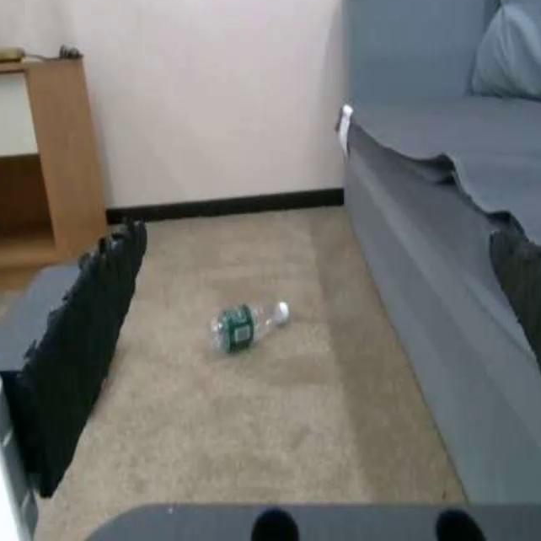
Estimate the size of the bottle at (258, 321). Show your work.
True span ≈ 17.6 cm
Endpoints: (212, 337), (289, 311)
Apparent span = sqrt((289 - 212)^2 + (337 - 311)^2) = 81 px
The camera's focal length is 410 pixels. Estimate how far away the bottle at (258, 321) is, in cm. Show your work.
Distance = focal length * true span / apparent span = 410 * 17.6 / 81 = 89.1 cm
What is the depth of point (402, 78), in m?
1.226
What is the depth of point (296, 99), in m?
1.418
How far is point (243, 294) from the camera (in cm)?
104.1
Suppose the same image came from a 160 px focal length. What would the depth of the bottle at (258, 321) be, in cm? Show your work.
Distance = focal length * true span / apparent span = 160 * 17.6 / 81 = 34.8 cm
